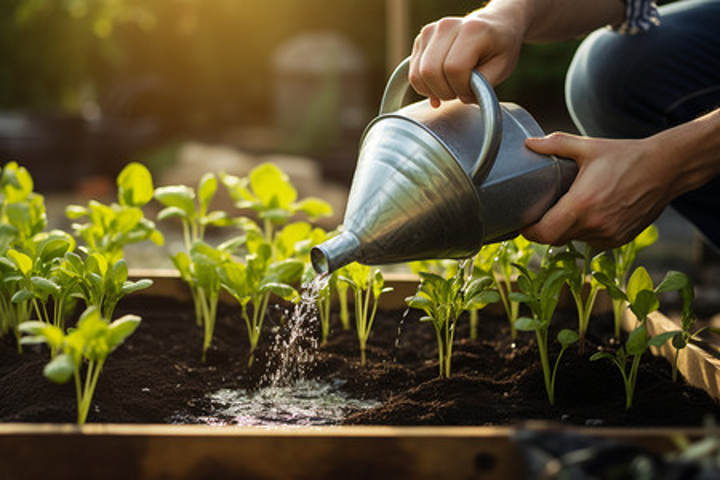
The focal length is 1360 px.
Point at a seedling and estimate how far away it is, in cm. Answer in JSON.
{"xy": [543, 314], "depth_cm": 147.0}
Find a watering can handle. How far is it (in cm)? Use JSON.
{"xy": [482, 98], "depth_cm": 135.9}
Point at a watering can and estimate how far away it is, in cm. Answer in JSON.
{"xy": [442, 181], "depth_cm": 135.3}
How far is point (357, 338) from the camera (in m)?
1.726
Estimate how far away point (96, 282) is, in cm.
145.0
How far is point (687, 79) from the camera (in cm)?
194.0
